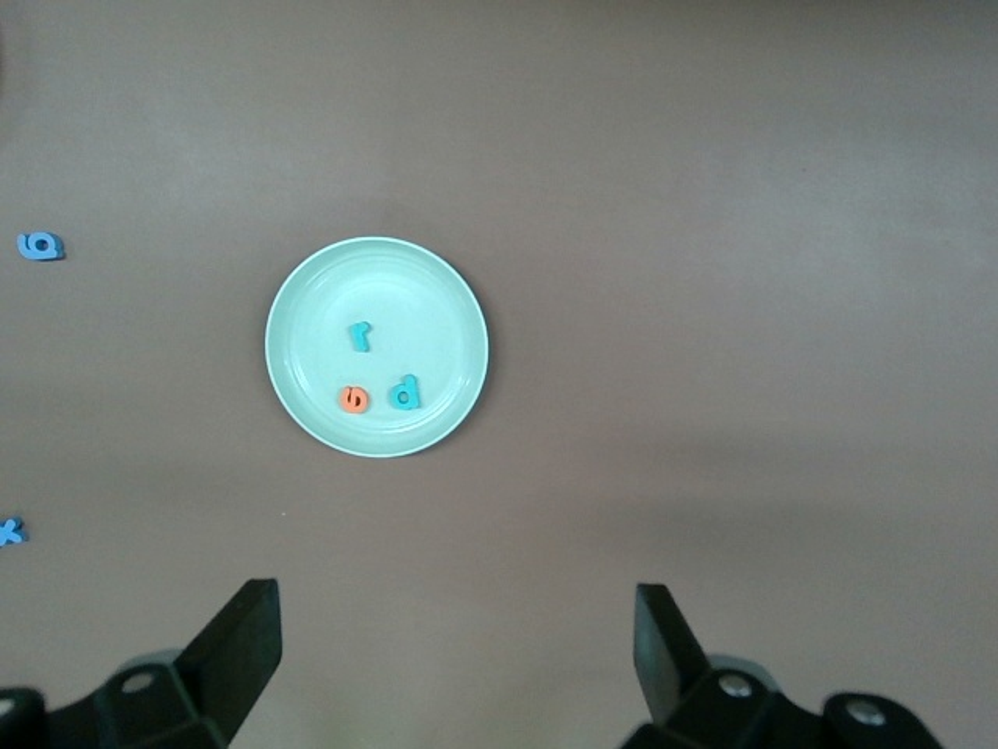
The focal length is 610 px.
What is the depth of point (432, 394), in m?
0.57
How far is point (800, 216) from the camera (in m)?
0.55
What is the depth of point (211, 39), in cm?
51.7
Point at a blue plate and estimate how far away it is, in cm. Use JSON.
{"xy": [371, 315], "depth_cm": 55.4}
